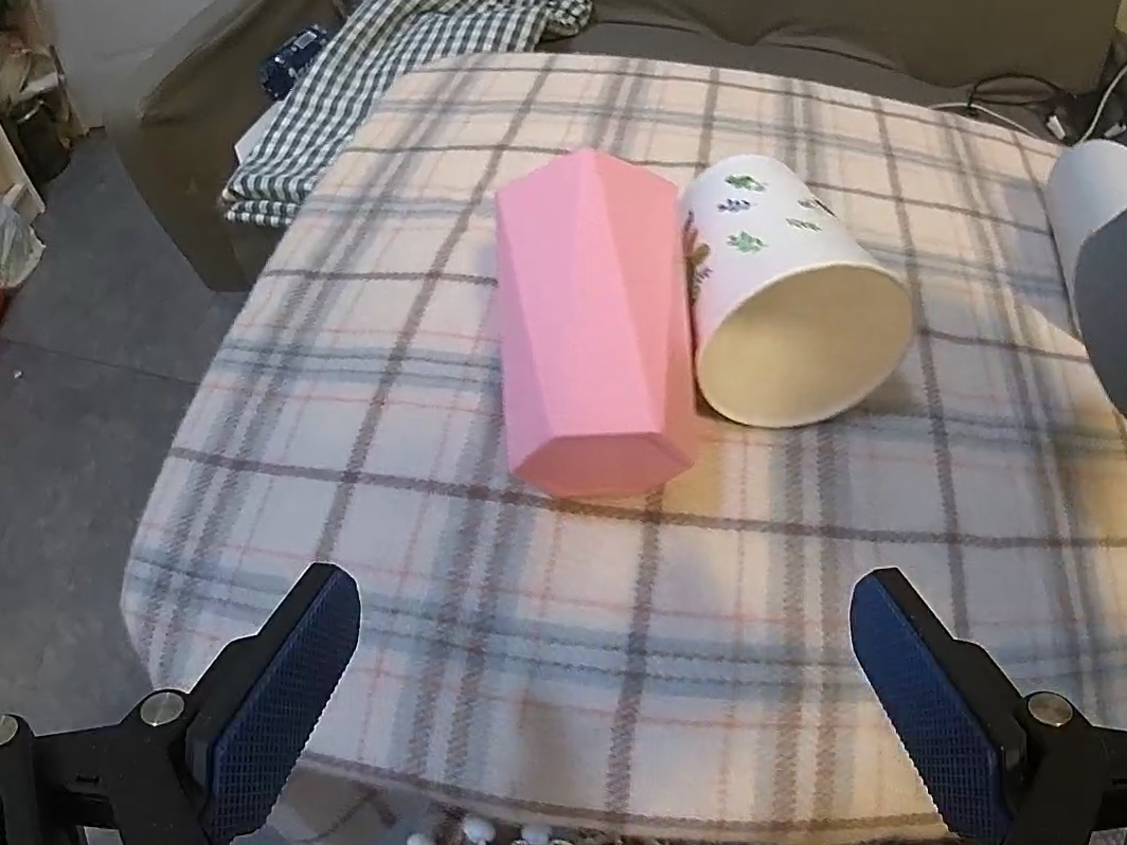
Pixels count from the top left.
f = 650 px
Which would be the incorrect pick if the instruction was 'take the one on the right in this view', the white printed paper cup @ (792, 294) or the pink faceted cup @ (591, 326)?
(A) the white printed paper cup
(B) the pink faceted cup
(B) the pink faceted cup

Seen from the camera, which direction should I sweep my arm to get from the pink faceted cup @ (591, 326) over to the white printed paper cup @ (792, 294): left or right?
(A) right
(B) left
(A) right

